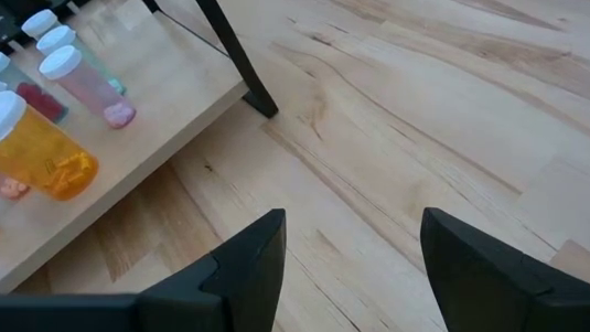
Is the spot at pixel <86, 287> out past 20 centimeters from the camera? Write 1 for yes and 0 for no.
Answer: 1
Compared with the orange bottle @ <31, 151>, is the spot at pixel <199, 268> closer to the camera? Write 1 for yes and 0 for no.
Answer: 1
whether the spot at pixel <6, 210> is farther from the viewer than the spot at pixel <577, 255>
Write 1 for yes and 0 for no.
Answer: 1
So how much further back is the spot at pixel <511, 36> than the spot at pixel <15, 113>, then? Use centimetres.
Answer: Seen from the camera, the spot at pixel <511, 36> lies further off than the spot at pixel <15, 113> by about 3.8 centimeters.
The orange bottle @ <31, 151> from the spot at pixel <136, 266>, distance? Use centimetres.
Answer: The orange bottle @ <31, 151> and the spot at pixel <136, 266> sit about 9.9 centimeters from each other.
